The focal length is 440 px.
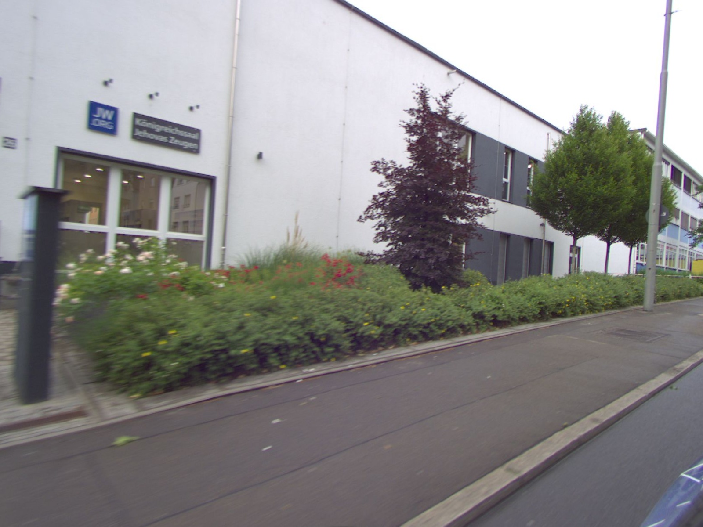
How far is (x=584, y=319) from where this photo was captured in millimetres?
9879

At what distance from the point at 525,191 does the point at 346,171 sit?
12373 mm

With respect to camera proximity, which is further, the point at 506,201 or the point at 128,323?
the point at 506,201

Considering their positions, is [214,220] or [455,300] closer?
[455,300]

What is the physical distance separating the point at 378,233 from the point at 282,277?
5979mm

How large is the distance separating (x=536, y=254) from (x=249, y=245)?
1726cm

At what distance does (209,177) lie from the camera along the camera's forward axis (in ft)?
37.9

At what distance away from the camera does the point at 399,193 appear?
11.7 m

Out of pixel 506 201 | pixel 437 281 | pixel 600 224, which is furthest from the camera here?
pixel 506 201

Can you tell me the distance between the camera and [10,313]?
7.52 metres

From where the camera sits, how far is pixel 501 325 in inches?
338

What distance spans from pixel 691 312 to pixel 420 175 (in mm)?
8008

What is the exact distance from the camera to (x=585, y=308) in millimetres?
10987

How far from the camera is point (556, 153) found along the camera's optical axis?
18.0m

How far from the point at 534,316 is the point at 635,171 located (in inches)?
538

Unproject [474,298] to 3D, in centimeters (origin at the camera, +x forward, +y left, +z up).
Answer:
(836, -234, -64)

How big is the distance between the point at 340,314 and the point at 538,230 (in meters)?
20.7

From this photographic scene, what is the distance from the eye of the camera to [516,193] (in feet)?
72.4

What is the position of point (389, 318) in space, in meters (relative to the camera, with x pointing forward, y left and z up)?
(6.49, -0.56, -0.78)

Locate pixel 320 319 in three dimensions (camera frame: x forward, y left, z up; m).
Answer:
(5.73, 0.40, -0.71)

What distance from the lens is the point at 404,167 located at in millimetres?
12017

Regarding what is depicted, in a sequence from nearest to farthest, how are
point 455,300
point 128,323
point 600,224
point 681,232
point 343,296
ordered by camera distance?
point 128,323 < point 343,296 < point 455,300 < point 600,224 < point 681,232

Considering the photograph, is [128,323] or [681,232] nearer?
[128,323]
